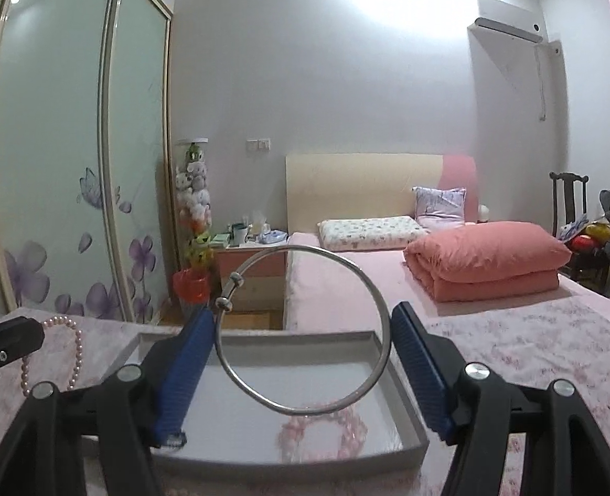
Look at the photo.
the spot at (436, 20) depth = 79.0 in
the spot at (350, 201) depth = 89.2 in
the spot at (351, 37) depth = 80.6 in
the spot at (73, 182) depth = 45.0 in
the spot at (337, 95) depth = 85.0 in
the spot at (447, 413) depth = 2.5 in
